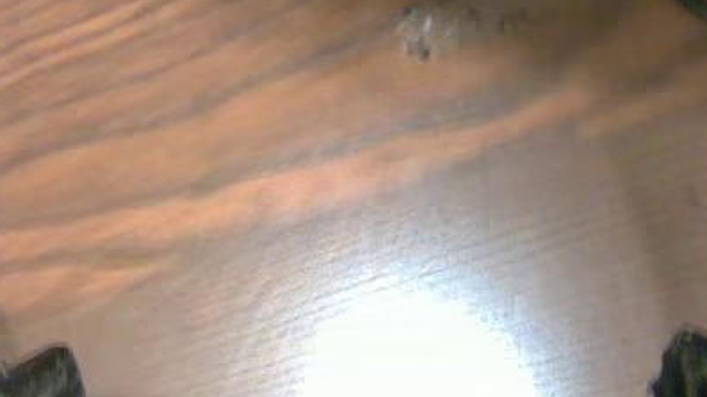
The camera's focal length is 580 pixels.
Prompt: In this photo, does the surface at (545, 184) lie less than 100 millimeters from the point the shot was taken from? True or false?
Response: False.

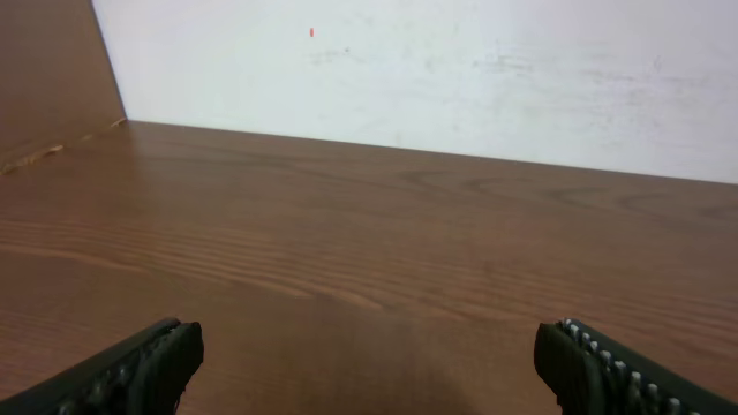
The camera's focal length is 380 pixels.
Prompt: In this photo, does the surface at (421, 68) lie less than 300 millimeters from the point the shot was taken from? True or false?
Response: False.

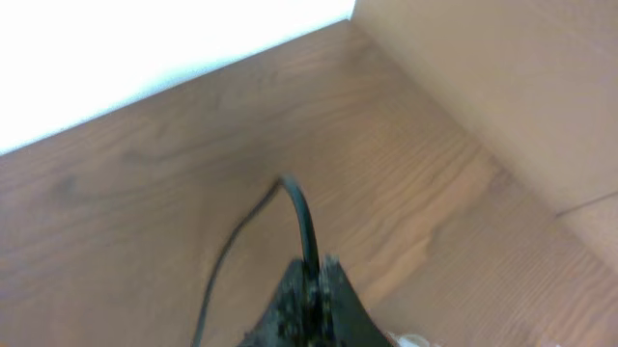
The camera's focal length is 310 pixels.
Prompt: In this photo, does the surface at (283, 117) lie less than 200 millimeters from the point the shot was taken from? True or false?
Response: False.

